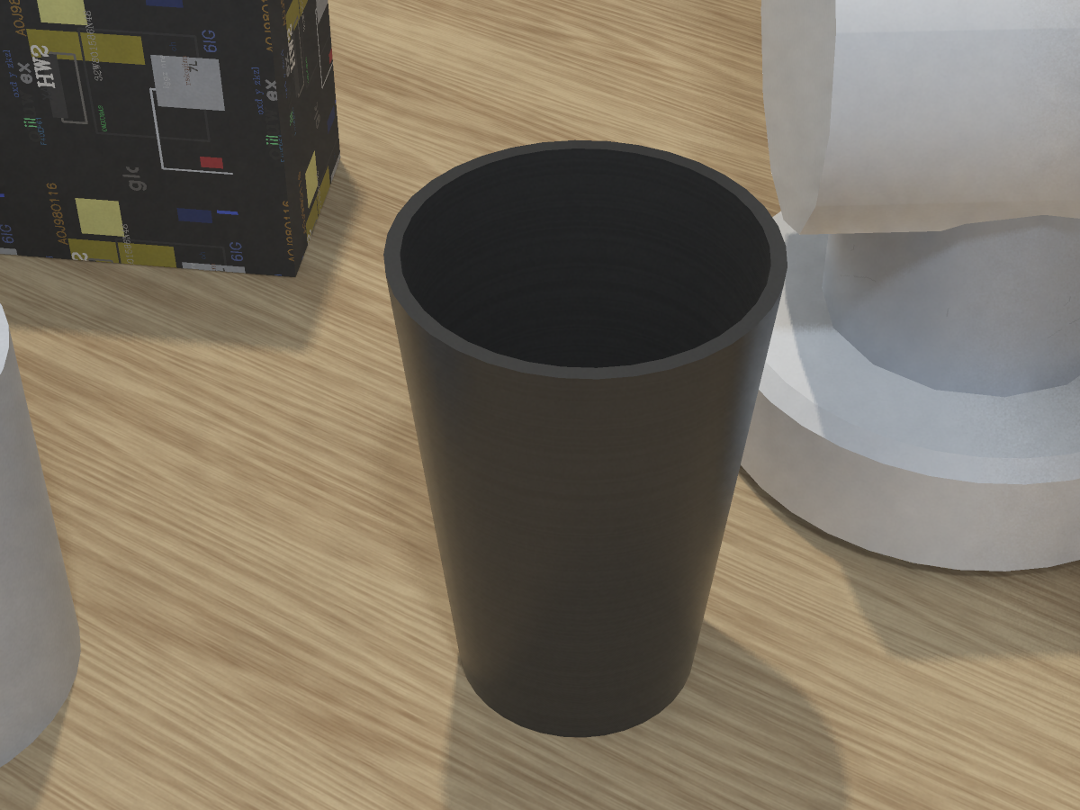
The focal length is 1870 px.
> Find the depth of the surface at <841, 451>. Round it.
Maybe 42 cm.
> How much distance separates the camera from the cup at <581, 455>? Round it.
The cup at <581, 455> sits about 33 cm away.
> Which of the surface at <564, 99> and the surface at <528, 524> is at the greater distance from the camera?
I'd go with the surface at <564, 99>.
> Find the distance between the cup at <581, 455> and the surface at <841, 451>. Round it.
Around 11 cm, point to point.
> Please report the distance between the lens and the surface at <304, 130>. Round it.
51 cm.
> Calculate the distance from the surface at <528, 524> to the surface at <304, 130>. Round it.
Around 20 cm, point to point.
> Does the gap between the lens and the surface at <217, 16> exceed 23 cm? Reply YES or NO.
YES.
> Depth of the surface at <205, 42> from the viewer? Round it.
It's roughly 47 cm from the lens.
